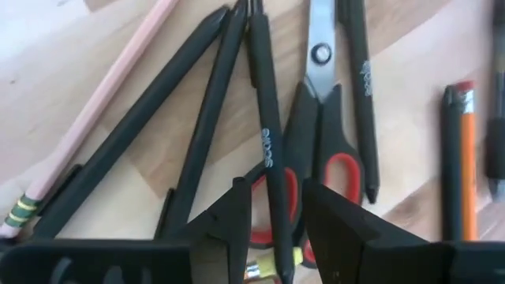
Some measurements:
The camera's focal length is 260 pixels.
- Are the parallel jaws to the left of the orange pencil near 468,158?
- yes
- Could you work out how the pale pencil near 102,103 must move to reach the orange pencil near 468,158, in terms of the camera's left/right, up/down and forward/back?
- 20.4 cm right, 2.8 cm down and 3.9 cm forward
